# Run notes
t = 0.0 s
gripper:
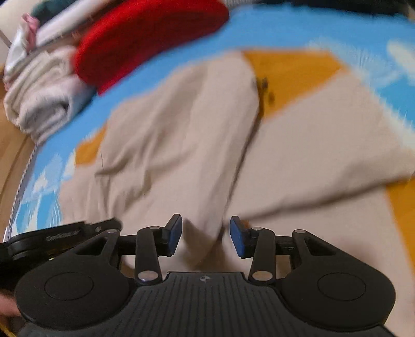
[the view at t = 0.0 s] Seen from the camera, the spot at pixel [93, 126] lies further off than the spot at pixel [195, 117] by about 24 centimetres.
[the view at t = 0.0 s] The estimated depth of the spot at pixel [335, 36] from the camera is 31 centimetres.
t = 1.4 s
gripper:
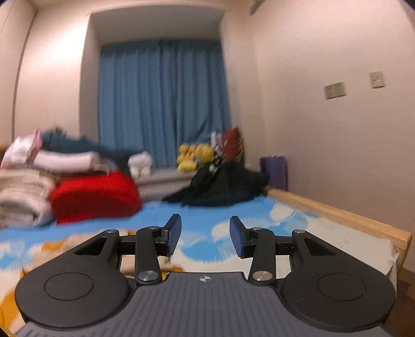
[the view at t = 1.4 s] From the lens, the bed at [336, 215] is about 66 centimetres away.
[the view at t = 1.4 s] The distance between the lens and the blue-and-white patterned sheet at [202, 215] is 100 centimetres.
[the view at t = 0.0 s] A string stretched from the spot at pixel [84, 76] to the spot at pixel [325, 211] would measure 78 centimetres.
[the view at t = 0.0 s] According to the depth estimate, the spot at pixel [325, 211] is 16 centimetres from the camera.
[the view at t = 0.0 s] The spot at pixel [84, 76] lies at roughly 53 centimetres from the camera.
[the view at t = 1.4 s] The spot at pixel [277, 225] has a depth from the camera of 78 centimetres.
